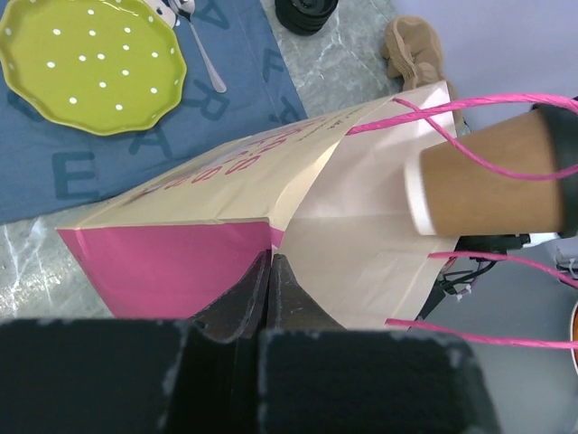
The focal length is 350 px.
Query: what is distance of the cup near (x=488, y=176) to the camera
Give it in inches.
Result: 8.5 in
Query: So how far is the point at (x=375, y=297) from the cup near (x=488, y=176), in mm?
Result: 105 mm
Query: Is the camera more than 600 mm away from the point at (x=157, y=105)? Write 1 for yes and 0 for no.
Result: 0
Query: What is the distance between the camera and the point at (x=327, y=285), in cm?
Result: 26.4 cm
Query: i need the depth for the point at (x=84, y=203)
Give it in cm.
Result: 39.3 cm
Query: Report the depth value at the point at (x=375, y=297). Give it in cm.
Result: 24.2 cm
